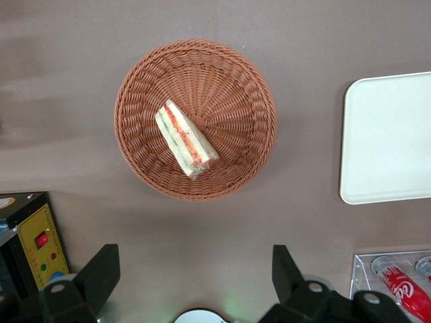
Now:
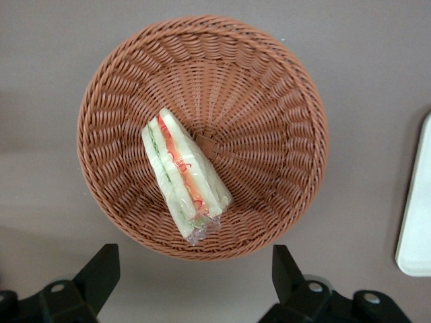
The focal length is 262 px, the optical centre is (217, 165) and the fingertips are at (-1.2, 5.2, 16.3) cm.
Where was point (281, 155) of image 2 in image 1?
[250, 125]
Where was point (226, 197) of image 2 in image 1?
[213, 153]
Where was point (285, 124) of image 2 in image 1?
[250, 103]
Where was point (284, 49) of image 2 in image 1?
[240, 55]
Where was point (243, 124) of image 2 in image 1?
[221, 105]
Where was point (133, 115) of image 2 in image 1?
[148, 106]
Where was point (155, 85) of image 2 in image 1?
[161, 85]
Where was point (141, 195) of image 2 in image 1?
[157, 161]
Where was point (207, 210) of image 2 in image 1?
[200, 158]
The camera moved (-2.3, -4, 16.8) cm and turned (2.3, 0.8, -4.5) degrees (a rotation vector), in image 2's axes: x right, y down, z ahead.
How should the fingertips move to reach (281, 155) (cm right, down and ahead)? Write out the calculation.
Same point in image 1: (250, 125)
Lens distortion: small
With the camera's turn undone = (250, 125) rotated by (-2.3, -0.8, 4.5) degrees = (249, 138)
Shift in x = 249 - 281 = -32 px
Pixels from centre = 249 - 217 = 32 px
Depth = (focal length * move right - pixels from centre * move ahead) / shift = (262 * (-2.3) - 32 * 16.8) / (-32) = (-602.6 - 537.6) / (-32) = -1140.2 / (-32) = 35.6 cm
Right of the camera = (x - centre x) * depth / focal length = (281 - 217) * 35.6 / 262 = 8.7 cm
Down from the camera = (y - centre y) * depth / focal length = (155 - 165) * 35.6 / 262 = -1.4 cm
From the fingertips = (right, down, depth) - fingertips = (8.7, -1.4, 35.6) - (-1.2, 5.2, 16.3) = (9.9, -6.6, 19.3) cm
If I closed now, would that point be between the fingertips? no
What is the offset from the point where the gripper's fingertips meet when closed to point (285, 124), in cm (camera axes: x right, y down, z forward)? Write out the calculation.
Same point in image 1: (250, 103)
Lens distortion: small
With the camera's turn undone = (250, 103) rotated by (-2.3, -0.8, 4.5) degrees = (250, 117)
Shift in x = 250 - 285 = -35 px
Pixels from centre = 250 - 217 = 33 px
Depth = (focal length * move right - pixels from centre * move ahead) / shift = (262 * (-2.3) - 33 * 16.8) / (-35) = (-602.6 - 554.4) / (-35) = -1157 / (-35) = 33.1 cm
Right of the camera = (x - centre x) * depth / focal length = (285 - 217) * 33.1 / 262 = 8.6 cm
Down from the camera = (y - centre y) * depth / focal length = (124 - 165) * 33.1 / 262 = -5.2 cm
From the fingertips = (right, down, depth) - fingertips = (8.6, -5.2, 33.1) - (-1.2, 5.2, 16.3) = (9.8, -10.4, 16.8) cm
If I closed now, would that point be between the fingertips? no
